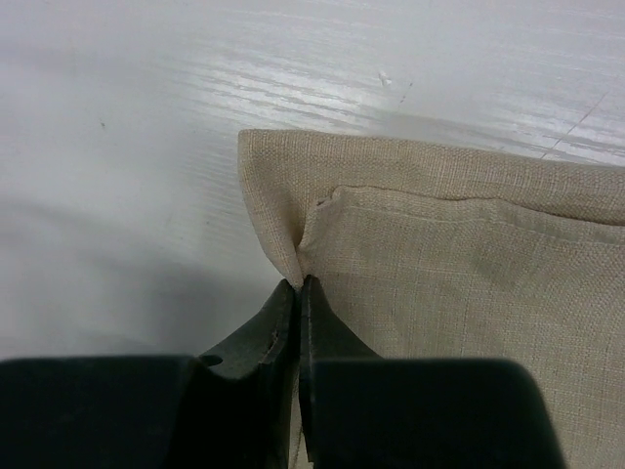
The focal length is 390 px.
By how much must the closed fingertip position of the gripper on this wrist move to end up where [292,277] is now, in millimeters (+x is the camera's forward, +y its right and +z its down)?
(-8, -3, -4)

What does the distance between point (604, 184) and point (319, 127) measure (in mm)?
96

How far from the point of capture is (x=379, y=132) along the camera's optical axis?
0.466 feet

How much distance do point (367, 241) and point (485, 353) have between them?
0.06m

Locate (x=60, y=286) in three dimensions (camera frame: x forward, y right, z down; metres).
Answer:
(0.190, -0.127, 0.025)

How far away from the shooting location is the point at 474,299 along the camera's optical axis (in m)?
0.14

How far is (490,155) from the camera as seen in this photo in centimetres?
12.8

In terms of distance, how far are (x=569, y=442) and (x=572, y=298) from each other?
0.06 meters

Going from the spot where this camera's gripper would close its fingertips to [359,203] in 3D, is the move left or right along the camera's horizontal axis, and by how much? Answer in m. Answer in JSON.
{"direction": "right", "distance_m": 0.021}

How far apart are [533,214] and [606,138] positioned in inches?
1.44

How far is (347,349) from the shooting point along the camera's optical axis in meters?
0.08

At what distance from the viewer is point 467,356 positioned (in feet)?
0.47

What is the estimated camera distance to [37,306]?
0.20 metres

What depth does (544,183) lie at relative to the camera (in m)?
0.12

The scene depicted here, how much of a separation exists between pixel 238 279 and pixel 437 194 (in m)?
0.09

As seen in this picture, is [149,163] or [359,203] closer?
[359,203]

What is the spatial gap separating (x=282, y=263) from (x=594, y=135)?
115mm

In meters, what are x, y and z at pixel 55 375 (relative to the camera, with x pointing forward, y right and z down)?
(0.033, -0.023, 0.012)

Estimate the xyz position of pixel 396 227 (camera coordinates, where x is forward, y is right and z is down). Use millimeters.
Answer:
(139, 30, -4)

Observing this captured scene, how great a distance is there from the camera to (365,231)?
14.2cm

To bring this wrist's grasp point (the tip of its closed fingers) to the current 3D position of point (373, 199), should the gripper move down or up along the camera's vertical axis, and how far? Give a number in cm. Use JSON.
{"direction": "up", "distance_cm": 3.3}

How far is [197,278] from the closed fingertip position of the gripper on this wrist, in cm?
5.3

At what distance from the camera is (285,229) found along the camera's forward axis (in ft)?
0.46

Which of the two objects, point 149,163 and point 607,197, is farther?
point 149,163

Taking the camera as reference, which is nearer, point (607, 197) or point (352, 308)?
point (607, 197)
